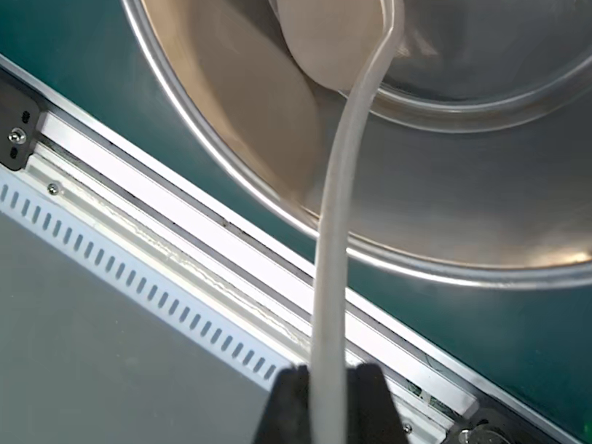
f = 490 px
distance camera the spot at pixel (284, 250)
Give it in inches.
Roughly 15.8 inches
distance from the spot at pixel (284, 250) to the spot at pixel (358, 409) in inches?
Roughly 12.6 inches
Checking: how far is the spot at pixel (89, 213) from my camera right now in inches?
Roughly 16.9 inches
